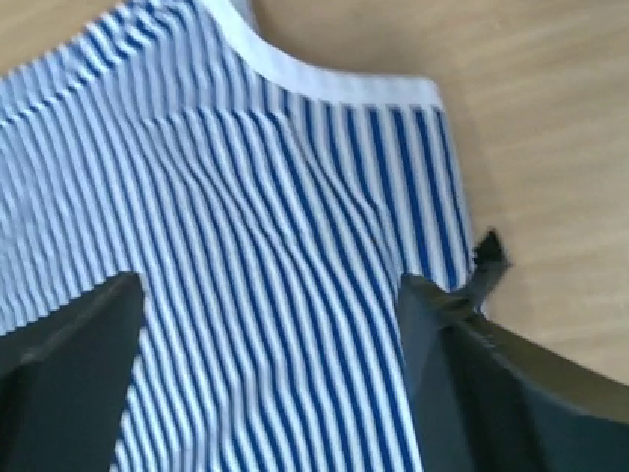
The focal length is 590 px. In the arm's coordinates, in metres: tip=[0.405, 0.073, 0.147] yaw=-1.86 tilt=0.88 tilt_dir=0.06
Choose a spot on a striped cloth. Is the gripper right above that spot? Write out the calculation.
Striped cloth: at (270, 187)
Spot straight below the gripper: (382, 244)
Gap right in the image ≈ -0.055 m
Gap up in the image ≈ 0.024 m
Image right, in the arm's axes = (cos(yaw), sin(yaw)) = (cos(-1.86), sin(-1.86)) = (-0.285, -0.958)
Image up, in the arm's axes = (-sin(yaw), cos(yaw)) = (0.958, -0.285)
Move = gap right · image right + gap up · image up = -0.055 · (-0.285, -0.958) + 0.024 · (0.958, -0.285) = (0.039, 0.046) m
Target = tip + move = (0.405, 0.073) + (0.039, 0.046) = (0.444, 0.119) m
Distance to move = √(0.039² + 0.046²) = 0.060 m
Lined up (within 0.02 m)? 0.060 ≥ 0.02, so no
